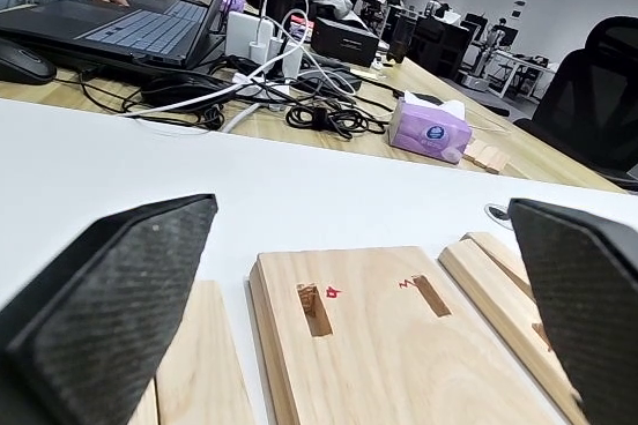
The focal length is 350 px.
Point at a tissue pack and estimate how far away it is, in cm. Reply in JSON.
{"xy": [430, 129], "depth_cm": 57.5}
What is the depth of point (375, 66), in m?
1.213
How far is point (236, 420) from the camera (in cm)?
15.3
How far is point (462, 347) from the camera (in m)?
0.226
